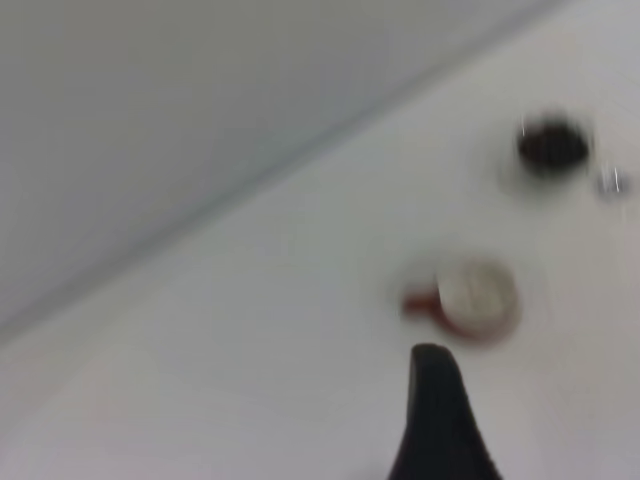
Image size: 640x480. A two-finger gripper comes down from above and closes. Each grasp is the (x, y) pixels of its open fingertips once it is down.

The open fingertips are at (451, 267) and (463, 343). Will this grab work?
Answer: Yes

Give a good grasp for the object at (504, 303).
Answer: [[454, 263], [459, 343]]

